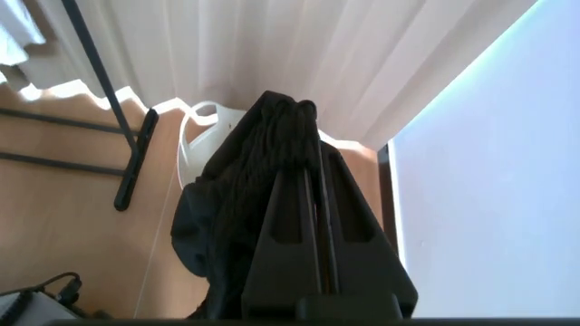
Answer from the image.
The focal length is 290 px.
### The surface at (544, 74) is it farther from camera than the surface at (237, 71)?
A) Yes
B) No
B

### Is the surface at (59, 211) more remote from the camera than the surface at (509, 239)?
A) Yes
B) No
A

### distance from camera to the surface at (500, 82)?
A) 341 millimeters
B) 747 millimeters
B

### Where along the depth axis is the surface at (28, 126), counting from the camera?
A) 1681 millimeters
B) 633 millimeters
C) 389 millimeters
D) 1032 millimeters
D

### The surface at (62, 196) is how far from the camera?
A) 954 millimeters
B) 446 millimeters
A

